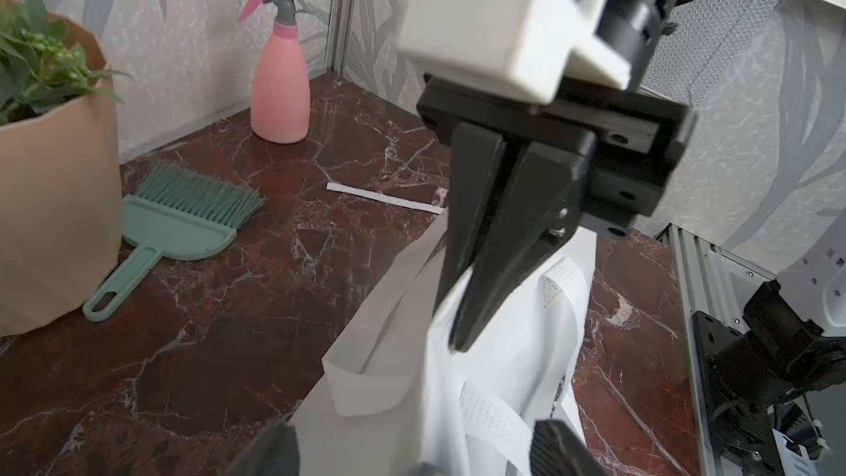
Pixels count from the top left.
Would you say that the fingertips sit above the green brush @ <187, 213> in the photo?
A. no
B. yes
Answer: A
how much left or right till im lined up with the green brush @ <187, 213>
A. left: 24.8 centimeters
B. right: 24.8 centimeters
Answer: A
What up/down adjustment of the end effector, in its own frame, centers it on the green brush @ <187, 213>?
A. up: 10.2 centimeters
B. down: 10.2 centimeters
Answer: B
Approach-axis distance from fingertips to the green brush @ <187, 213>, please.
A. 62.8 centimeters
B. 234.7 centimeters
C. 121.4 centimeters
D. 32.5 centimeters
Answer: D
